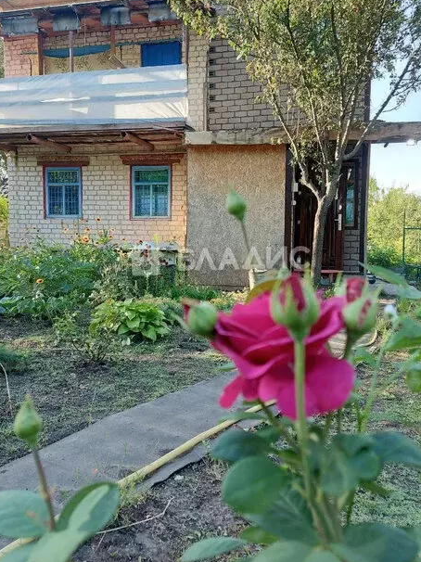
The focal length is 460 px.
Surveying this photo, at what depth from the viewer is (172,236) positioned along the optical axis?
950 cm

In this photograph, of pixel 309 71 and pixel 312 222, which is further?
pixel 312 222

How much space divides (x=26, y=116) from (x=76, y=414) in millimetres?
7669

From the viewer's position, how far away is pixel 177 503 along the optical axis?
6.05 ft

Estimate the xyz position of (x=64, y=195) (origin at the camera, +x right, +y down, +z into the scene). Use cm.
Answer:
(-323, -190, 1009)

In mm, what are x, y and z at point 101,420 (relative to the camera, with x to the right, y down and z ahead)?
(-621, 793, 2657)

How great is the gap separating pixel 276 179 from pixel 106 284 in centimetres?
397

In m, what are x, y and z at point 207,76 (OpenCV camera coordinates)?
(-0.06, -3.82, 8.42)

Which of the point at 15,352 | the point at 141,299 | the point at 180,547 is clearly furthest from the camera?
the point at 141,299

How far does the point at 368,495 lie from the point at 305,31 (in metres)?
5.43

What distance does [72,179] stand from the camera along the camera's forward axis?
33.0ft

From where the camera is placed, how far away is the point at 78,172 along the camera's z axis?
10.00m

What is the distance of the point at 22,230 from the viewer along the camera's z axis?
1027 centimetres

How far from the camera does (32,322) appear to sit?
536 cm

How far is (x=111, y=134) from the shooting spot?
354 inches

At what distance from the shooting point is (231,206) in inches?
20.1

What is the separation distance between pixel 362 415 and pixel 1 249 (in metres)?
7.79

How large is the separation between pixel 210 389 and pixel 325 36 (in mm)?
4722

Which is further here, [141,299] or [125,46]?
[125,46]

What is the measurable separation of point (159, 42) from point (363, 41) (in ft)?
16.6

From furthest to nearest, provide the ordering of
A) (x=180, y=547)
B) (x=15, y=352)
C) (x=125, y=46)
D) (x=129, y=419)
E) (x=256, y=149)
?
(x=125, y=46)
(x=256, y=149)
(x=15, y=352)
(x=129, y=419)
(x=180, y=547)

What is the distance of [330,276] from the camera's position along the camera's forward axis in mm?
8023

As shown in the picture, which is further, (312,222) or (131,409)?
(312,222)
